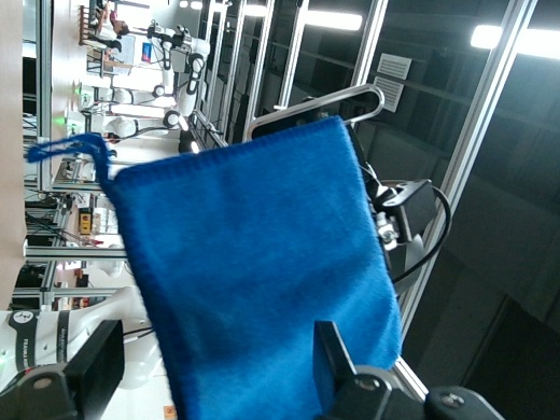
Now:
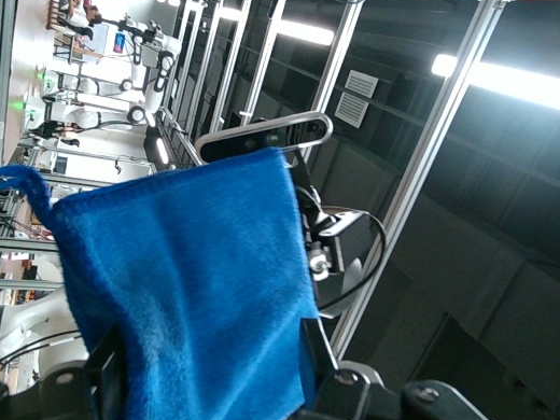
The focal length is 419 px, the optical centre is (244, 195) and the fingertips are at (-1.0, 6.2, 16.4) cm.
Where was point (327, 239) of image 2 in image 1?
[392, 209]
